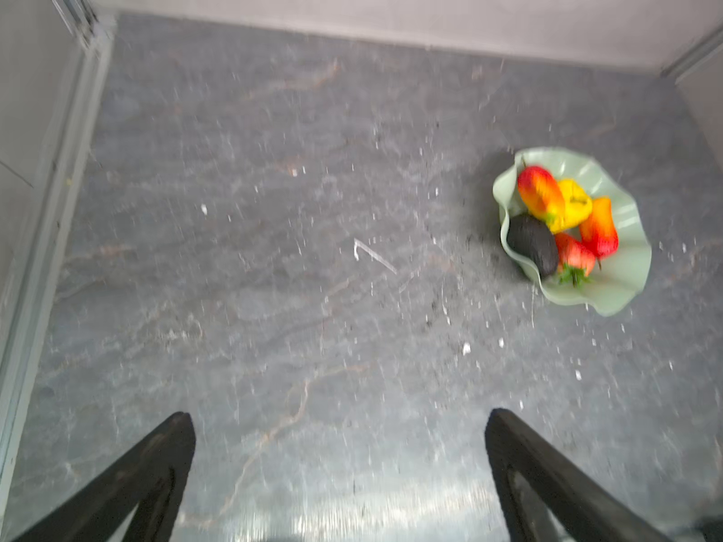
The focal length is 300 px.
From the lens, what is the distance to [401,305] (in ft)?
1.311

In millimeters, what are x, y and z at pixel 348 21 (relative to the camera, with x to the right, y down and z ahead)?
(-24, -402, 510)

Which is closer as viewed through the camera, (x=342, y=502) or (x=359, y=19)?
(x=342, y=502)

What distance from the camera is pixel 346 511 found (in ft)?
1.058

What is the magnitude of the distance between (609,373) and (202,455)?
1.706ft

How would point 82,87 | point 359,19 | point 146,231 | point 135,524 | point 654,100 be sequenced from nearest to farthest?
point 135,524 < point 146,231 < point 82,87 < point 359,19 < point 654,100

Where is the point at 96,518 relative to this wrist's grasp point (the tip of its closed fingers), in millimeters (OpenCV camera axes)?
(-48, 0, -36)

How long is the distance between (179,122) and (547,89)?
64.7cm

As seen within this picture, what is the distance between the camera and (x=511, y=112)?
551 millimetres

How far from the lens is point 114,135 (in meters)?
0.374

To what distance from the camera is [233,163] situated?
401 millimetres

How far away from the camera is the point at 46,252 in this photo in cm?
32.9

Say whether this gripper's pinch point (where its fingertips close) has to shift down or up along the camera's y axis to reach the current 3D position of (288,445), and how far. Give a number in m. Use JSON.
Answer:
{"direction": "down", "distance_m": 0.127}

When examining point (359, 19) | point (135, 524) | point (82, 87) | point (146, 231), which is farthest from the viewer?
point (359, 19)

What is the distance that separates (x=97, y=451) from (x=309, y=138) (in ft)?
1.396

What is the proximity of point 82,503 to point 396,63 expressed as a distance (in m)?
0.614

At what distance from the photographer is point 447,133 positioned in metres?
0.503

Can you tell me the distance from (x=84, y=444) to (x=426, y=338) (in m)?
0.380

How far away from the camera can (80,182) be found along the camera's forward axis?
1.146 feet

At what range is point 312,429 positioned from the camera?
33.6cm

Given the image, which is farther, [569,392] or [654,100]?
[654,100]

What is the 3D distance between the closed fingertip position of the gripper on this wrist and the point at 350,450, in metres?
0.279

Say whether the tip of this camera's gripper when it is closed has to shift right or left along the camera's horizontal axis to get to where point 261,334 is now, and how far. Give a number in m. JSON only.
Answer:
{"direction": "left", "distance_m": 0.111}

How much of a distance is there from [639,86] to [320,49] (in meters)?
0.659

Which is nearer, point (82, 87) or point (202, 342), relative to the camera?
point (202, 342)

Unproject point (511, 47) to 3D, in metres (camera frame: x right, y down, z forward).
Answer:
(0.288, -0.406, 0.599)

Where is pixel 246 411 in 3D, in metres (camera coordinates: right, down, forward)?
(-0.126, 0.143, 0.325)
